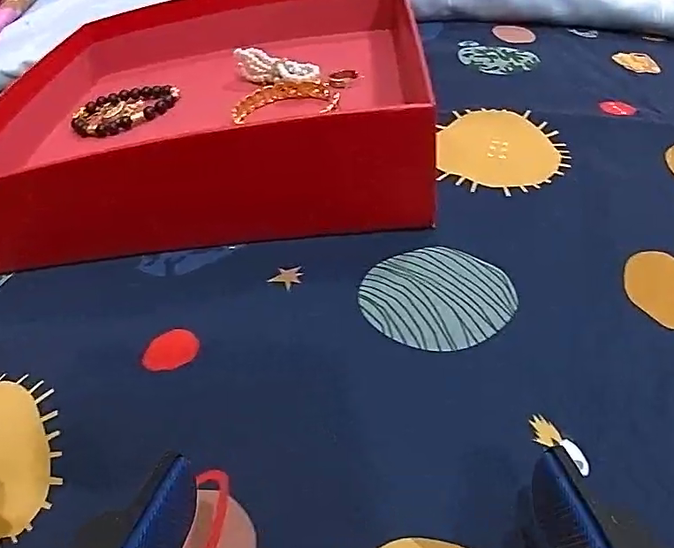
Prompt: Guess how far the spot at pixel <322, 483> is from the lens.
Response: Looks like 5.2 in.

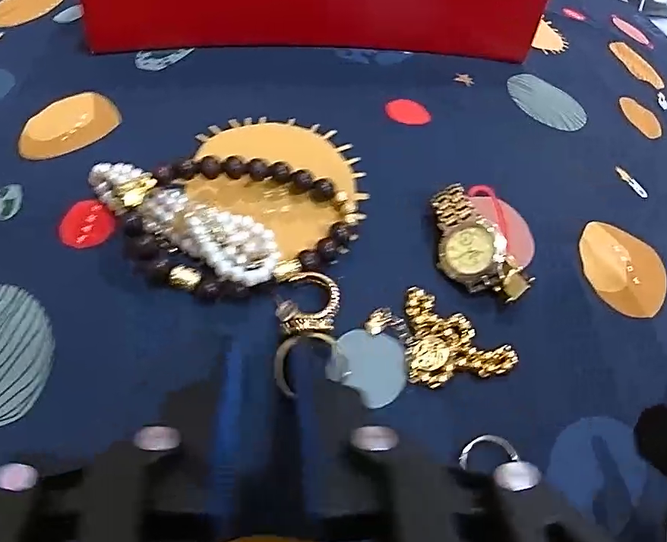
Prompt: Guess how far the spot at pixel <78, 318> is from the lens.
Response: Looks like 4.9 in.

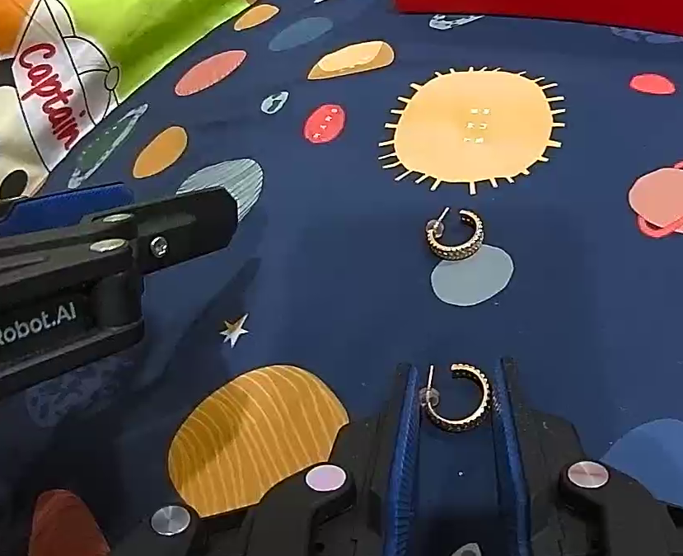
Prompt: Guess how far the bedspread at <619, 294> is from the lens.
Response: Looks like 4.9 in.

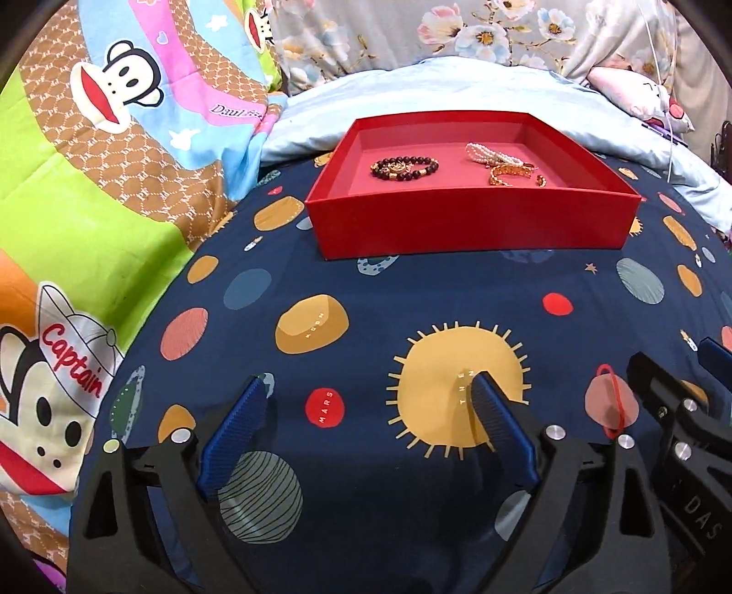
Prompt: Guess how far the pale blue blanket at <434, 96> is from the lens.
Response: Looks like 17.2 in.

